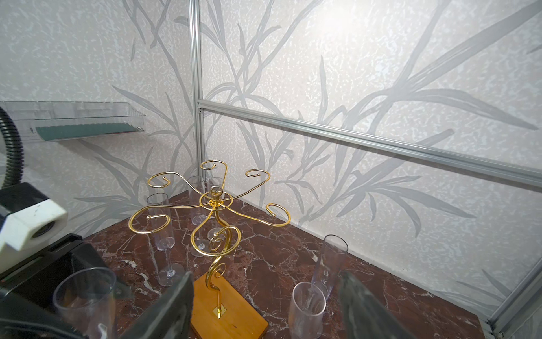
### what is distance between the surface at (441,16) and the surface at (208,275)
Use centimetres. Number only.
75.3

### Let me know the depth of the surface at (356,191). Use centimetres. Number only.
66.4

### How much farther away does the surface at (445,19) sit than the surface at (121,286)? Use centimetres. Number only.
22.5

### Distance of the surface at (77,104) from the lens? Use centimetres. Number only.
58.6

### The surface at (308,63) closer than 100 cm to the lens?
yes

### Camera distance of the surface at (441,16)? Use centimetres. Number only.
44.5

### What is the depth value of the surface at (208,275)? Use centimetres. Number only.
38.6

